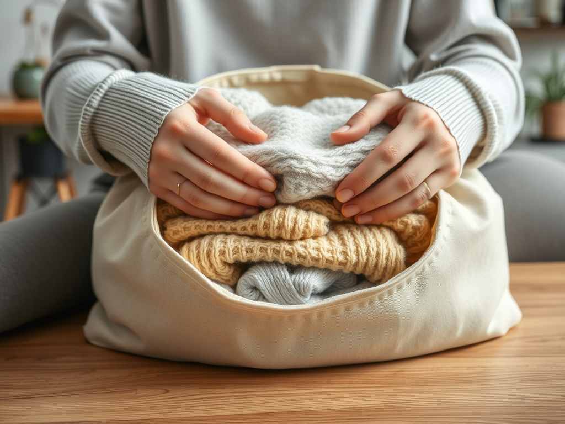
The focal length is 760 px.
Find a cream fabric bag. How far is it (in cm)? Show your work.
Position in the image: (308, 330)
Opposite edges: (94, 280), (508, 273)
Span in the image = sqrt((508 - 94)^2 + (280 - 273)^2) = 414 px
Physical span: about 44.0 cm
Distance from the camera = focal length * physical span / span in the image = 760 * 44.0 / 414 = 80.8 cm
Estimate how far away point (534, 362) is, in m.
0.823
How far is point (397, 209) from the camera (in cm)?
80.1
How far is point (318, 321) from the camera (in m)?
0.759
